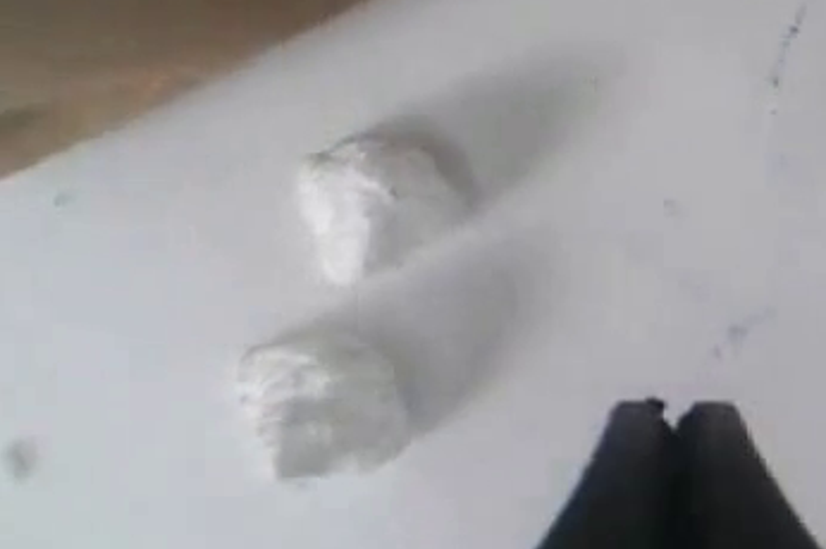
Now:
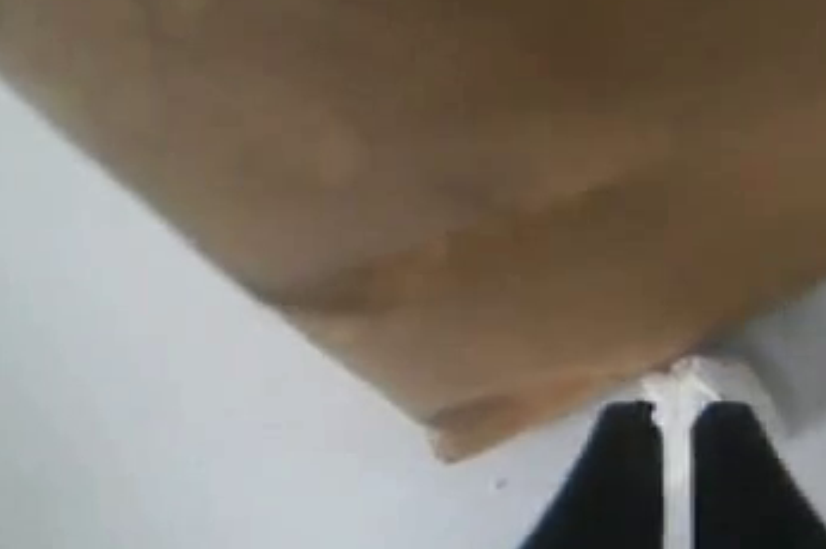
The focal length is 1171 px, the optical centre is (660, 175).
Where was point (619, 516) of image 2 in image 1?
on the gripper
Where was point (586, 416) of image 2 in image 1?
[162, 124]
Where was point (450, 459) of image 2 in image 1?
out of view
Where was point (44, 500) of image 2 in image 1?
out of view
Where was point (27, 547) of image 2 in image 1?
out of view
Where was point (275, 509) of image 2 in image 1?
out of view
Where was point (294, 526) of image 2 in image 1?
out of view
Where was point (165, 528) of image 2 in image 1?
out of view
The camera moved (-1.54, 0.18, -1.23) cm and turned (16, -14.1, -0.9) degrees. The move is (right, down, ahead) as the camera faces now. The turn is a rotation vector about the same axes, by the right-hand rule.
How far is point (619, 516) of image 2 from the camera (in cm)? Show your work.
Match in image 1: it moves with the camera, so can't triangulate
Depth ≈ 9.2 cm
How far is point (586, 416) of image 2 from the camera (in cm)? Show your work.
Match in image 1: (162, 124)
Lens distortion: small
With the camera's turn undone = (162, 124) rotated by (-16, 14.1, 0.9) degrees = (467, 444)
Shift in x = 467 - 586 = -119 px
Pixels from centre = 467 - 660 = -193 px
Depth = (focal length * move right - pixels from centre * move ahead) / shift = (1171 * (-1.54) - (-193) * (-1.23)) / (-119) = (-1803.34 - 237.39) / (-119) = -2040.73 / (-119) = 17.1 cm
